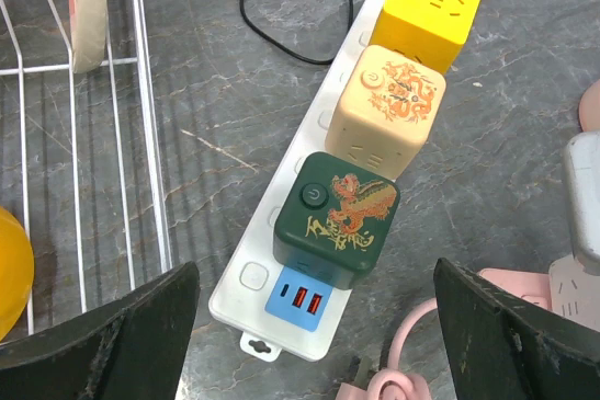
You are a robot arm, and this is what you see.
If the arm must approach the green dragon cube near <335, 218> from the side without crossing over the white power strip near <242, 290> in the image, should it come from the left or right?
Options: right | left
right
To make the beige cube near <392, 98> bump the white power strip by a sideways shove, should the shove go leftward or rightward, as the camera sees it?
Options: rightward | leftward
leftward
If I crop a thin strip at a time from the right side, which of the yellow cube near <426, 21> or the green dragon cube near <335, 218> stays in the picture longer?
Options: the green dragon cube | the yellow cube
the green dragon cube
